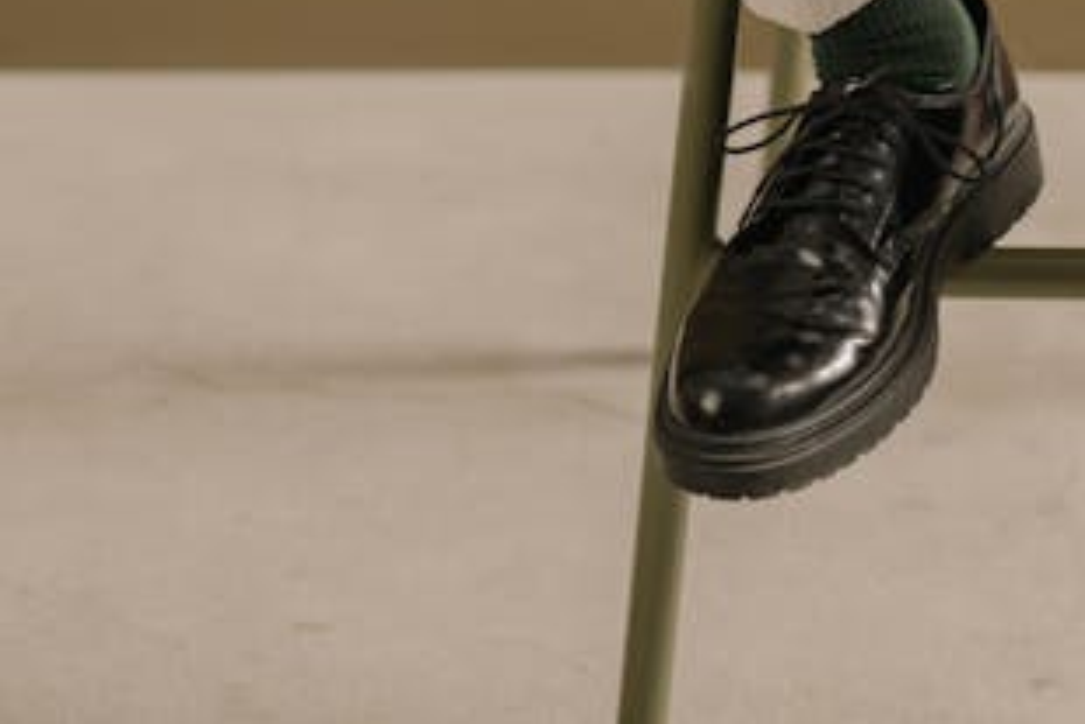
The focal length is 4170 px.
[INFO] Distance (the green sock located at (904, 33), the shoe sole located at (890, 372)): 0.6 ft
